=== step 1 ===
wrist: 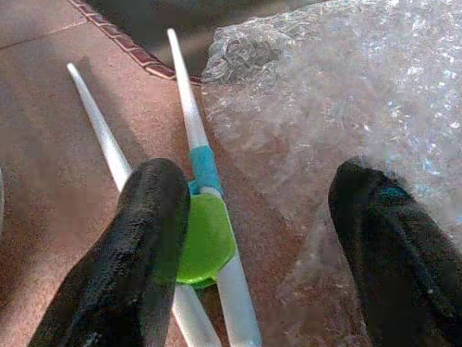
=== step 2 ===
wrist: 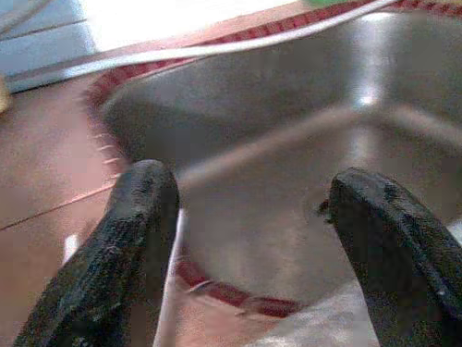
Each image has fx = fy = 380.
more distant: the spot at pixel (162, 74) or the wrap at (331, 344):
spot at pixel (162, 74)
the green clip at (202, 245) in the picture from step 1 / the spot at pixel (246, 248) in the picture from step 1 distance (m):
0.015
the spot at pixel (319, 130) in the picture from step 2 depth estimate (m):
0.489
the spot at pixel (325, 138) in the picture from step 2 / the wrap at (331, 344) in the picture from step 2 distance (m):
0.413
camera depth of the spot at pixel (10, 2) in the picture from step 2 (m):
0.357
